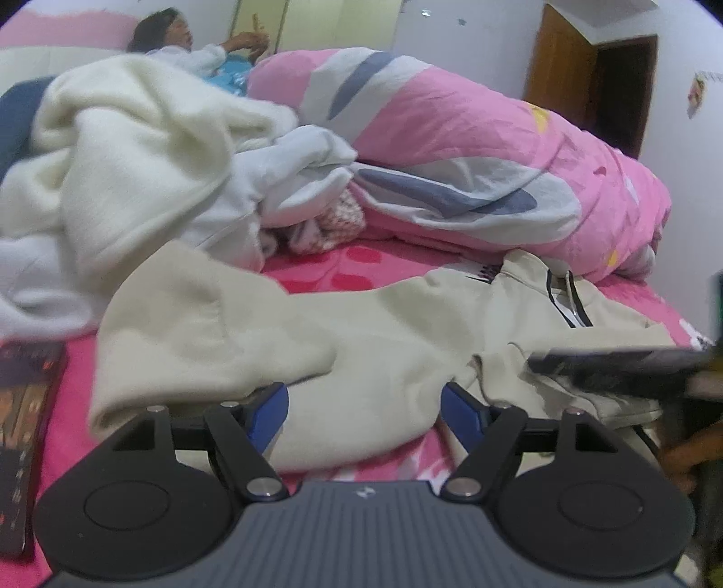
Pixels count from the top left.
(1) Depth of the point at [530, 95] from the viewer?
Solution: Approximately 177 centimeters
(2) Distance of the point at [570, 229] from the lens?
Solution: Approximately 43 centimeters
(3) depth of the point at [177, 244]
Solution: Approximately 21 centimeters
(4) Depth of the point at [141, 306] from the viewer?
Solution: Approximately 18 centimeters
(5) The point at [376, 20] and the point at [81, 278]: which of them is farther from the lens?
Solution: The point at [376, 20]
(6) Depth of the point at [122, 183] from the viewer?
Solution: Approximately 19 centimeters
